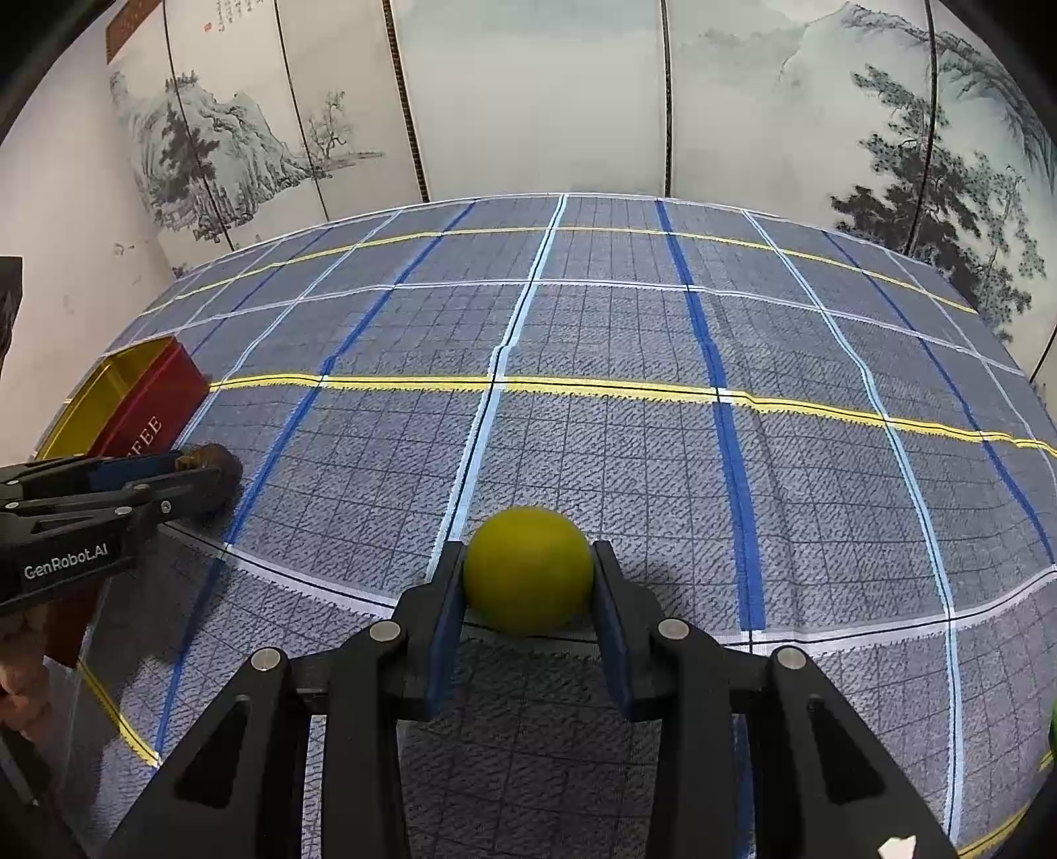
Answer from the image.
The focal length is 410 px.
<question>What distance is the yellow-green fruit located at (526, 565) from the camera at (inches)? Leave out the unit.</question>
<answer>3.8</answer>
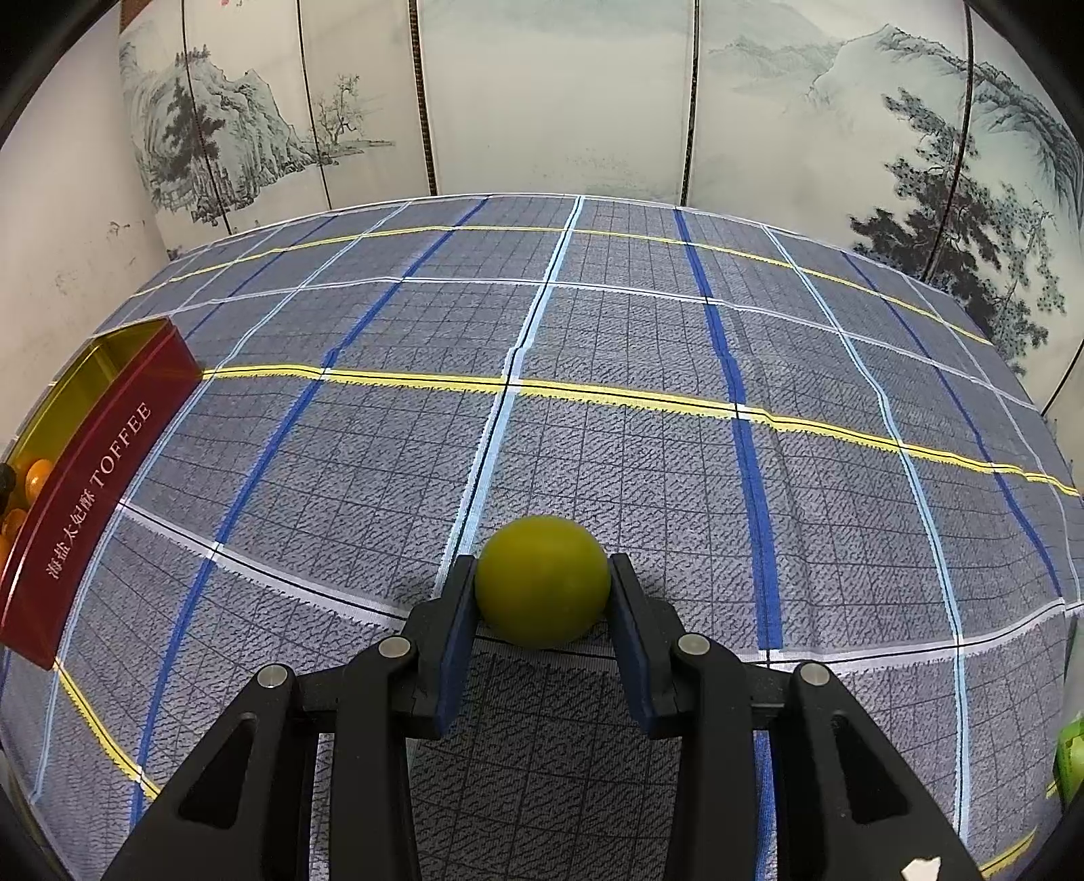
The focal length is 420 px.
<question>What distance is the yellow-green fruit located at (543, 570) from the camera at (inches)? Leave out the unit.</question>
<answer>3.8</answer>
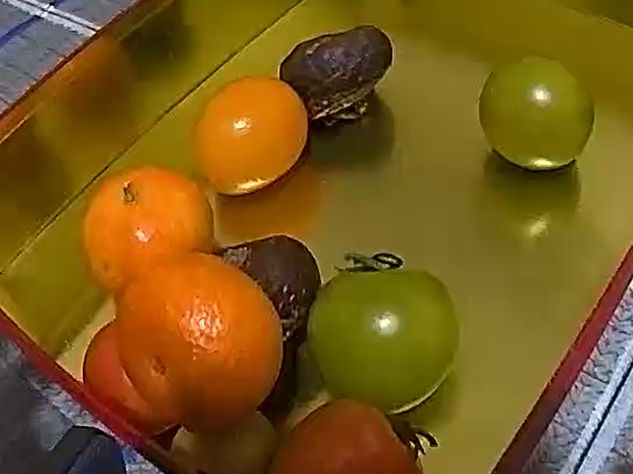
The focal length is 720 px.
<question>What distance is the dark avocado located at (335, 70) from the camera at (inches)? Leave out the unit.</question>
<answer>8.9</answer>
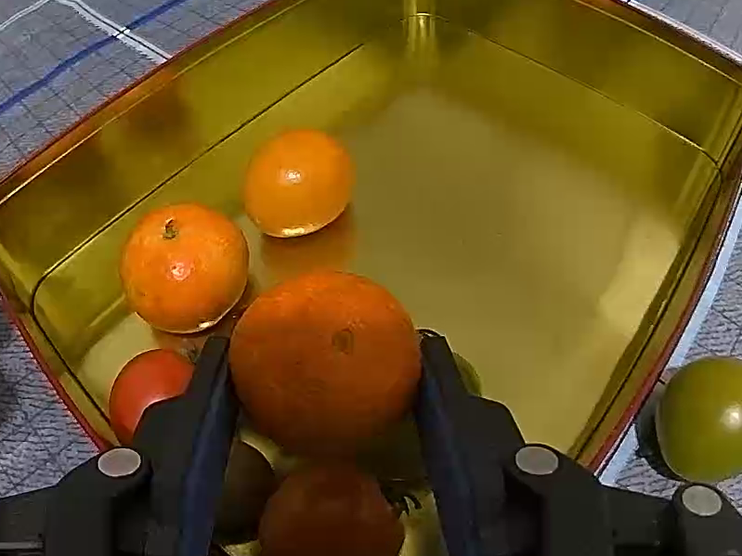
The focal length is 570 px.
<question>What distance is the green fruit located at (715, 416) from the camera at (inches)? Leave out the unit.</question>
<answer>4.5</answer>
